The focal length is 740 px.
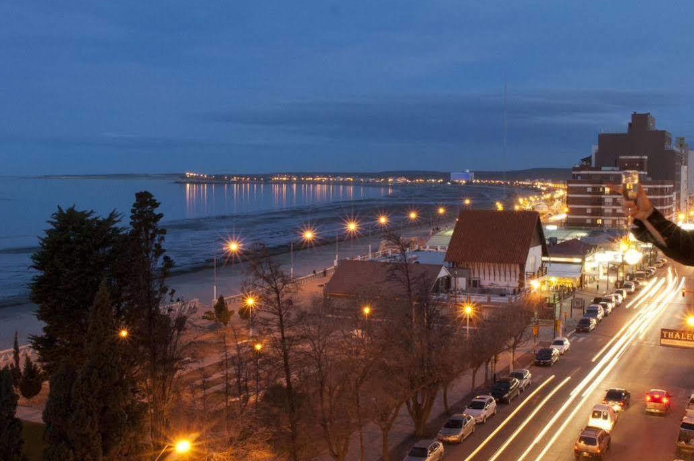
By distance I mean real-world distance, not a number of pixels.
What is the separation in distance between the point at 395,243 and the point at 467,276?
13850 millimetres

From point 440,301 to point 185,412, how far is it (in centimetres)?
1347

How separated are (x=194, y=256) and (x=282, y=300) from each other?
57.3 m

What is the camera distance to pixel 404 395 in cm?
2082

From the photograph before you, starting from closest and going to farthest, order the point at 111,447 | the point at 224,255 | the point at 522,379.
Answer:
the point at 111,447, the point at 522,379, the point at 224,255

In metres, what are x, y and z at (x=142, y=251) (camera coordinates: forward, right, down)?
(25.89, -6.92, 0.74)

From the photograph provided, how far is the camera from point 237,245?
55762mm

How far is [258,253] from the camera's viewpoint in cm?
2309

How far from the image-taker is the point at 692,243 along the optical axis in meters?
3.64

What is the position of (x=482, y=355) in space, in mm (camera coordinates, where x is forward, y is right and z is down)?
(26007, 4843, 4445)

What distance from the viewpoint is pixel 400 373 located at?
20846mm

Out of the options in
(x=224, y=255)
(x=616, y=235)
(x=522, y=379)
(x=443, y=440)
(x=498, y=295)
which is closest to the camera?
(x=443, y=440)

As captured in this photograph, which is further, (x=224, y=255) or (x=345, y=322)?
(x=224, y=255)

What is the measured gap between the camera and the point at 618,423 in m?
22.4

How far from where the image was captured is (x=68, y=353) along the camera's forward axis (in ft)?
79.2

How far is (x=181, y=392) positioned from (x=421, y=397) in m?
8.69

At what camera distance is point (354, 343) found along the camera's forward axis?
20873mm

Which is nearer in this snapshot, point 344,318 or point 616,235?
point 344,318

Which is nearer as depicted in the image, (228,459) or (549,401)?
(228,459)

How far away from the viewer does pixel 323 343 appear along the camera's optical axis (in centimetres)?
1906

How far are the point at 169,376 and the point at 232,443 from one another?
578 centimetres

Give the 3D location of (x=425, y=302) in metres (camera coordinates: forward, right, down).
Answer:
(23.83, 2.58, 2.34)

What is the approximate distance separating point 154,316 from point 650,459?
1485 centimetres
